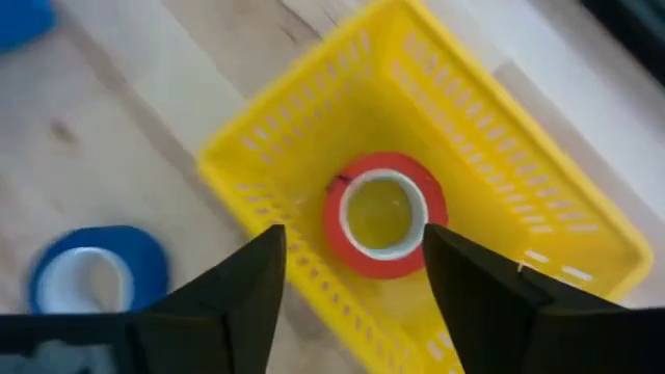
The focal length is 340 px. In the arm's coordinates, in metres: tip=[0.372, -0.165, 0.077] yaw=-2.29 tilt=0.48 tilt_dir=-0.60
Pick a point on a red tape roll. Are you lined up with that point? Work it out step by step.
Red tape roll: pixel (384, 212)
Spot straight below the gripper: (359, 236)
Gap right in the image ≈ 0.014 m
Gap up in the image ≈ 0.013 m
Image right, in the arm's axes = (cos(yaw), sin(yaw)) = (cos(-2.29), sin(-2.29)) = (-0.659, -0.752)
Image up, in the arm's axes = (-sin(yaw), cos(yaw)) = (0.752, -0.659)
Move = gap right · image right + gap up · image up = 0.014 · (-0.659, -0.752) + 0.013 · (0.752, -0.659) = (0.001, -0.019) m
New position = tip + move = (0.372, -0.165) + (0.001, -0.019) = (0.373, -0.184) m
Distance to move = √(0.001² + (-0.019)²) = 0.019 m
Lined up (within 0.02 m)? 0.019 < 0.02, so yes
